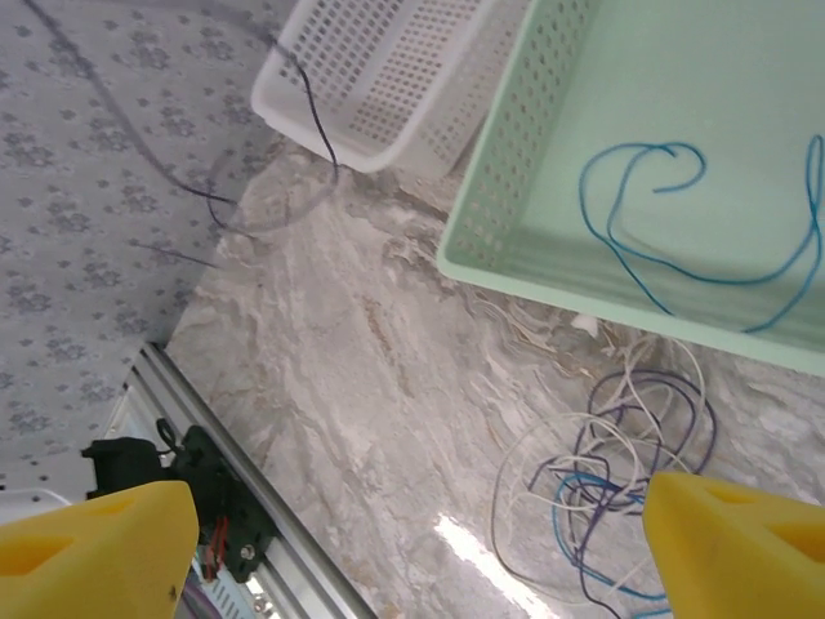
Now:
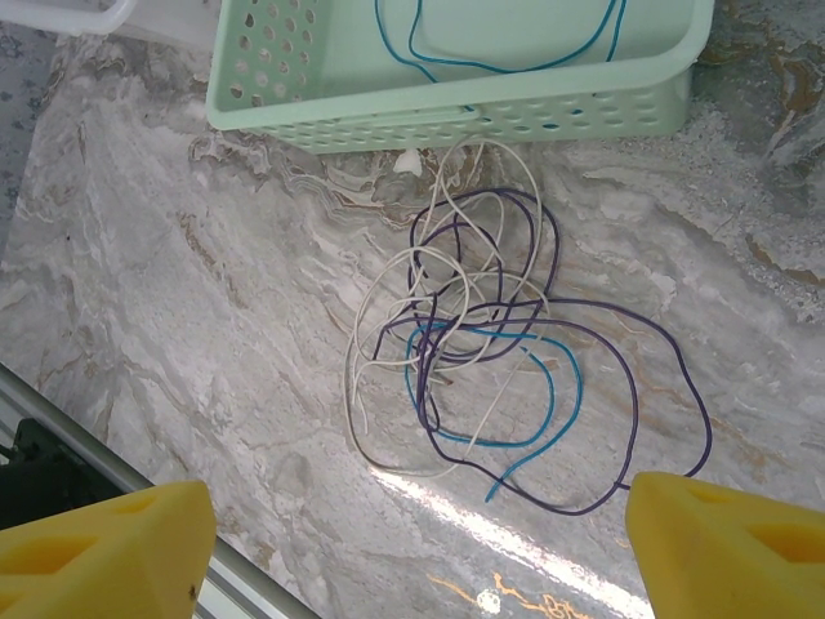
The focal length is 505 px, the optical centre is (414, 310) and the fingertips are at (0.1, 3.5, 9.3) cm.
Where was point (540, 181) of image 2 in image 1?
[707, 377]
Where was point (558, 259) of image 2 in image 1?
[712, 450]
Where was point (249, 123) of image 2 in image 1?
[474, 281]
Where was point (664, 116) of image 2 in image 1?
out of view
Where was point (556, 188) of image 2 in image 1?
[720, 388]
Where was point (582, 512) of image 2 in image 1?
out of view
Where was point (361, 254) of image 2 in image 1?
[528, 387]
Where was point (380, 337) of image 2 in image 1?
[539, 469]
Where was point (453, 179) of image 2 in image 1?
[624, 350]
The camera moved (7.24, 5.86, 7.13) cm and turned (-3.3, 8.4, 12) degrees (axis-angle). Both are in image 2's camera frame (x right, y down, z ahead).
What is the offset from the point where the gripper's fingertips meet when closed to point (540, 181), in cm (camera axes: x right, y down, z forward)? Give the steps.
Same point in image 1: (707, 377)
Lens distortion: small
Corrected for the turn = (707, 377) rotated by (3.3, -8.4, -12) degrees = (619, 294)
Parallax in y = 294 - 181 = 113 px
Pixels from centre = 294 - 310 = -16 px
Depth = (focal length * move down - pixels from centre * move ahead) / parallax = (505 * 5.86 - (-16) * 7.13) / 113 = (2959.3 - (-114.08)) / 113 = 3073.38 / 113 = 27.2 cm
Right of the camera = (x - centre x) * depth / focal length = (540 - 414) * 27.2 / 505 = 6.8 cm
Down from the camera = (y - centre y) * depth / focal length = (181 - 310) * 27.2 / 505 = -6.9 cm
From the fingertips = (right, down, depth) - fingertips = (6.8, -6.9, 27.2) - (0.1, 3.5, 9.3) = (6.7, -10.4, 17.9) cm
Would the fingertips close on that exact spot? no
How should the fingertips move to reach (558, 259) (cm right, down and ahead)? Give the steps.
Same point in image 1: (712, 450)
Lens distortion: small
Corrected for the turn = (712, 450) rotated by (3.3, -8.4, -12) degrees = (635, 358)
Parallax in y = 358 - 259 = 99 px
Pixels from centre = 358 - 310 = 48 px
Depth = (focal length * move down - pixels from centre * move ahead) / parallax = (505 * 5.86 - 48 * 7.13) / 99 = (2959.3 - 342.24) / 99 = 2617.06 / 99 = 26.4 cm
Right of the camera = (x - centre x) * depth / focal length = (558 - 414) * 26.4 / 505 = 7.5 cm
Down from the camera = (y - centre y) * depth / focal length = (259 - 310) * 26.4 / 505 = -2.7 cm
From the fingertips = (right, down, depth) - fingertips = (7.5, -2.7, 26.4) - (0.1, 3.5, 9.3) = (7.4, -6.2, 17.1) cm
Would the fingertips close on that exact spot? no
